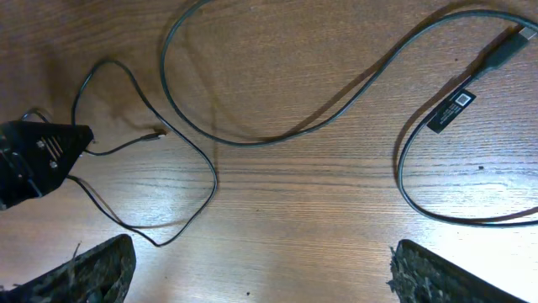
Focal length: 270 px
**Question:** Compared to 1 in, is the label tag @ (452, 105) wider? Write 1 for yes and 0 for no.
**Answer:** 0

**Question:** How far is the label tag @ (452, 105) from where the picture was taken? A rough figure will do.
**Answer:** 21 cm

